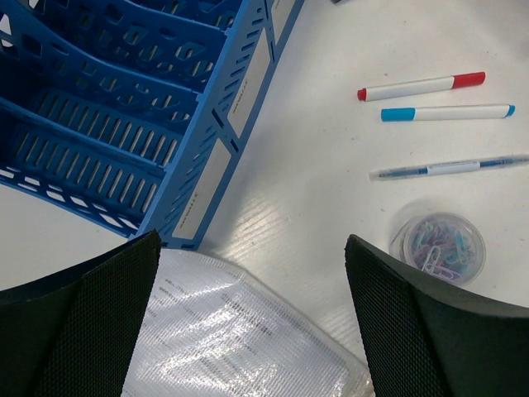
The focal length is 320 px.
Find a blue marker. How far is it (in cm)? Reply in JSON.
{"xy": [446, 112], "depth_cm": 31.4}
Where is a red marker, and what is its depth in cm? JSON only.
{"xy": [421, 85], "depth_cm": 32.1}
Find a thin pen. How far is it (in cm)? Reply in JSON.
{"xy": [450, 168], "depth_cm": 30.4}
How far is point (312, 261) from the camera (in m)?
0.31
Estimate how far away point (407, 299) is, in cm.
8.4
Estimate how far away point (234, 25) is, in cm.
22.1
